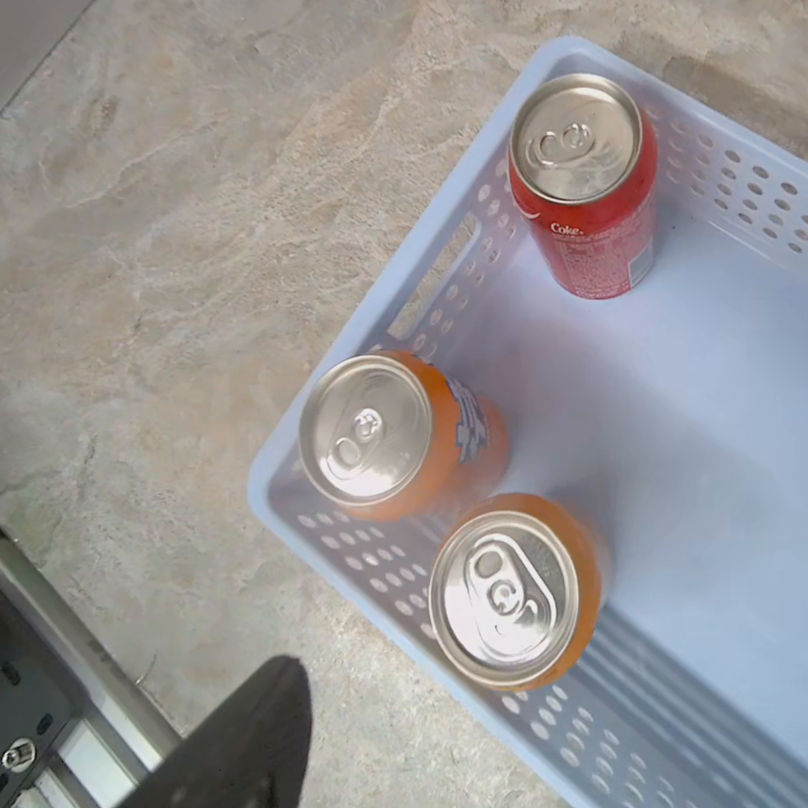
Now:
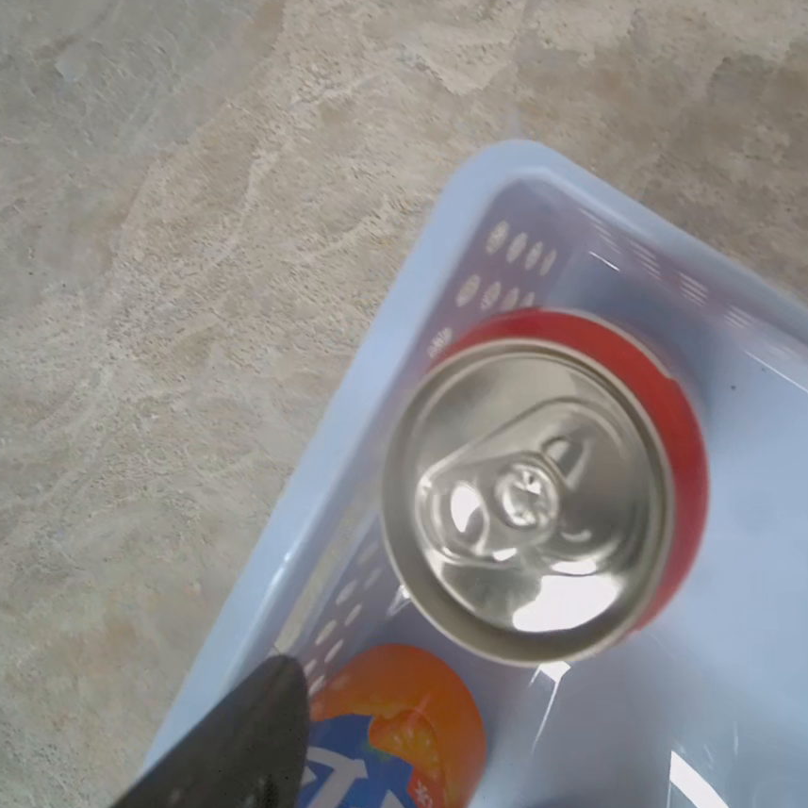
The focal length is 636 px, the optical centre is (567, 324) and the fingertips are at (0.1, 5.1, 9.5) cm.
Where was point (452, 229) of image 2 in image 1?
[528, 81]
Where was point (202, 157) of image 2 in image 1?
[348, 99]
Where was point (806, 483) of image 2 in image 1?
[717, 284]
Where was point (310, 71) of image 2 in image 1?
[426, 54]
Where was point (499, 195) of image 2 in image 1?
[557, 63]
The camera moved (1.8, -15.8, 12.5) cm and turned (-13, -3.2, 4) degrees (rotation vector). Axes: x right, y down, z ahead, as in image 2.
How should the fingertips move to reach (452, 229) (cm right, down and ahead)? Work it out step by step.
In image 1: (528, 81)
Lens distortion: small, but non-square pixels can throw off triangulation
Depth by eye ≈ 15.1 cm
Right of the camera ≈ -2.8 cm
Down from the camera ≈ -2.1 cm
From the fingertips = (right, down, depth) - fingertips = (-2.8, -2.1, 15.1) - (0.1, 5.1, 9.5) = (-2.9, -7.2, 5.6) cm
Between the fingers? no
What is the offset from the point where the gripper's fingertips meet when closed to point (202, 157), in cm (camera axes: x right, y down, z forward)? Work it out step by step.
In image 1: (348, 99)
Lens distortion: small, but non-square pixels can throw off triangulation
Depth by eye ≈ 27.0 cm
Right of the camera ≈ -15.5 cm
Down from the camera ≈ -6.6 cm
From the fingertips = (right, down, depth) - fingertips = (-15.5, -6.6, 27.0) - (0.1, 5.1, 9.5) = (-15.6, -11.7, 17.5) cm
Between the fingers? no
